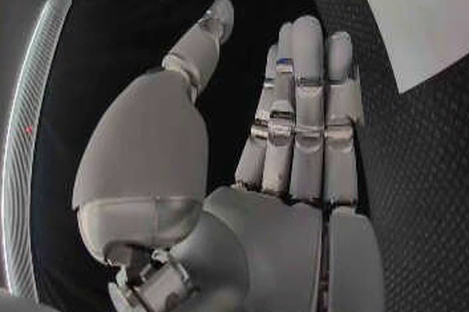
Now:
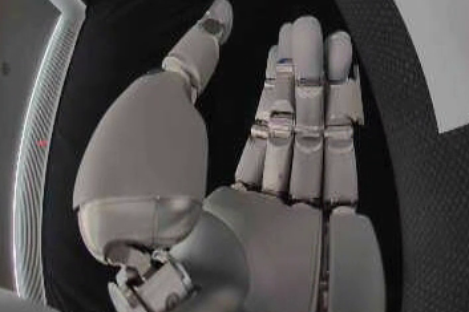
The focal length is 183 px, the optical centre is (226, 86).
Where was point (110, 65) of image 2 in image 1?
[96, 49]
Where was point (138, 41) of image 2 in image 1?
[123, 25]
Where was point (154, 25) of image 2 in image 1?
[139, 9]
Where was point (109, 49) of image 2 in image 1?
[95, 34]
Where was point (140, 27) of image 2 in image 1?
[125, 11]
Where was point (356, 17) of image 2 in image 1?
out of view
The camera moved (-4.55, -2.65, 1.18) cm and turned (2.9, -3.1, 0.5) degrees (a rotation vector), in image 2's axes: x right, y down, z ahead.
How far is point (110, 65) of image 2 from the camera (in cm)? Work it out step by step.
Same point in image 1: (96, 49)
Lens distortion: too large to triangulate
Estimated depth ≈ 117.3 cm
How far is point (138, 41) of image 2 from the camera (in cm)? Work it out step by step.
Same point in image 1: (123, 25)
Lens distortion: too large to triangulate
Estimated depth ≈ 112.2 cm
